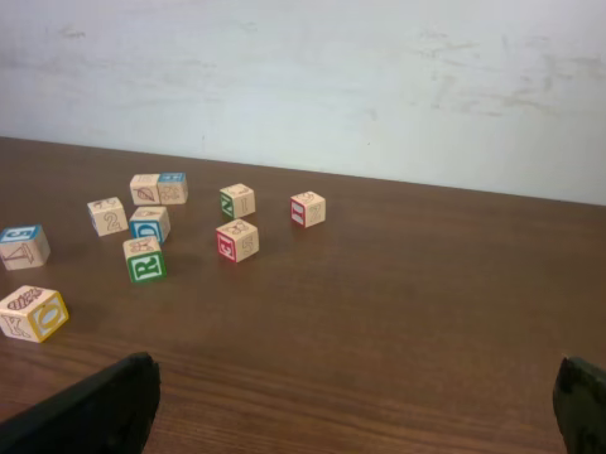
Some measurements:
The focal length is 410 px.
(1) Estimate how much forward motion is left before the fingertips draw level with the blue-faced cube at column 23, row 247. Give it in millimetres. No need to be exact.
Solution: ~263 millimeters
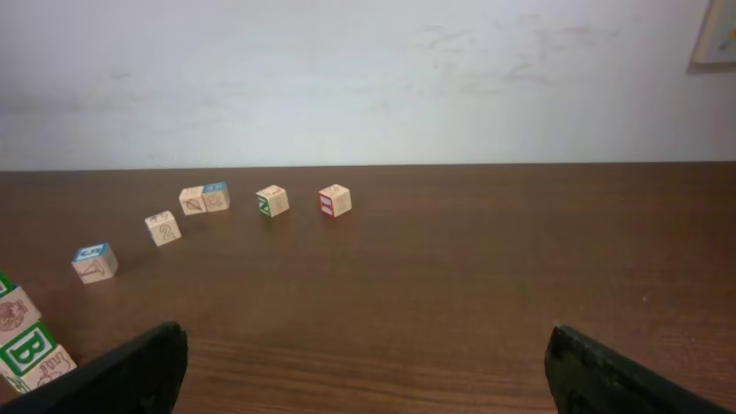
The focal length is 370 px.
(2) Estimate how much forward motion is left before the fingertips draw level with the blue-faced cube at column 96, row 262. Give it in millimetres. No need to be exact.
Solution: ~268 millimeters
